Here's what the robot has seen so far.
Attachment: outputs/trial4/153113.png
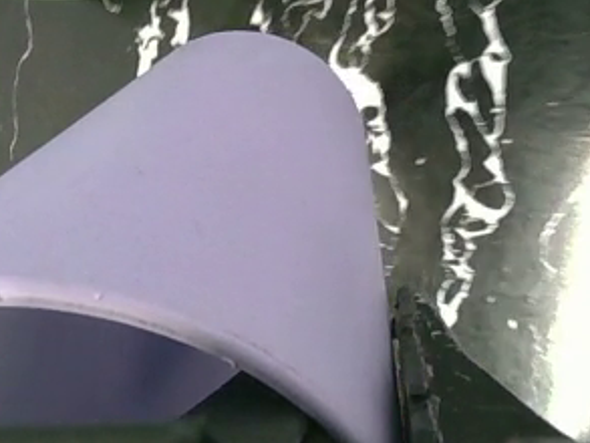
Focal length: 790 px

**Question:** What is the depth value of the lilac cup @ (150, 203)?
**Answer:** 0.098 metres.

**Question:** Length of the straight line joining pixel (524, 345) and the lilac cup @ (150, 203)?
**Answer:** 0.290 metres.

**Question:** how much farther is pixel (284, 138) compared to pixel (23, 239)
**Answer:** 0.045 metres.

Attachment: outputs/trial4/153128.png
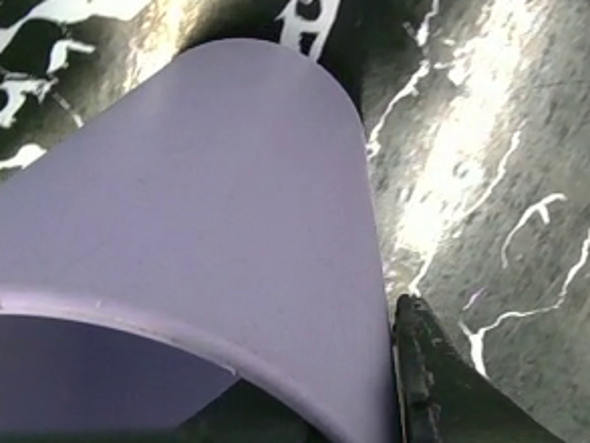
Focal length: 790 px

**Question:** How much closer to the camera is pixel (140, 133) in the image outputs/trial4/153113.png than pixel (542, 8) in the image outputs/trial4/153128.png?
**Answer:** 0.071 metres.

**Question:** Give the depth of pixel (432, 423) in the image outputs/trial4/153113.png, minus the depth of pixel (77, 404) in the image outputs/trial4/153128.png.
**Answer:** -0.070 metres.

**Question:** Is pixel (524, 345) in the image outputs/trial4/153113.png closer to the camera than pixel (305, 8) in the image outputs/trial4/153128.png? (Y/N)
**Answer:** N.

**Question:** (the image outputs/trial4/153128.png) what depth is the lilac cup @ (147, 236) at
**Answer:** 0.088 metres.

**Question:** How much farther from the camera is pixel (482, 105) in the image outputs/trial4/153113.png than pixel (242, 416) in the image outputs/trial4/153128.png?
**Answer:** 0.257 metres.

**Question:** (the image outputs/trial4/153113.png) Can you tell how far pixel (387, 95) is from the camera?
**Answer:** 0.352 metres.

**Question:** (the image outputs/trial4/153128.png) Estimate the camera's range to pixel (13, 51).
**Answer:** 0.215 metres.

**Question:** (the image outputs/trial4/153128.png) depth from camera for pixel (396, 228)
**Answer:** 0.227 metres.

